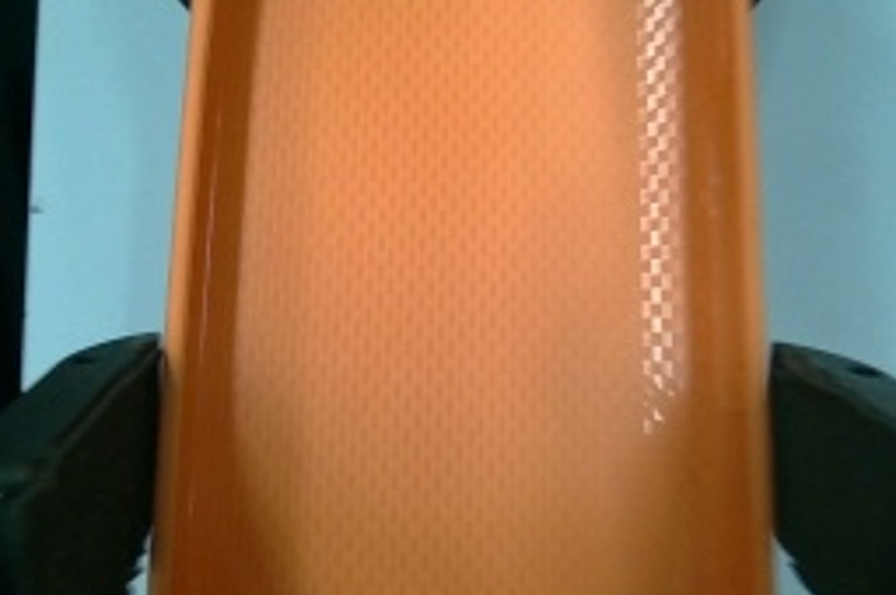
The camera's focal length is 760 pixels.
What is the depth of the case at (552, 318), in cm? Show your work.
Physical size ≈ 7.0 cm
Edge pixels: (169, 318), (761, 318)
Size in the image = 761 - 169 = 592 px
Depth = focal length · physical size / size in the image = 760 · 7.0 / 592 = 9.0 cm
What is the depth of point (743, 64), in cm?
9.4
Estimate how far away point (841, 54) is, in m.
0.19
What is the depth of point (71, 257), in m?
0.18
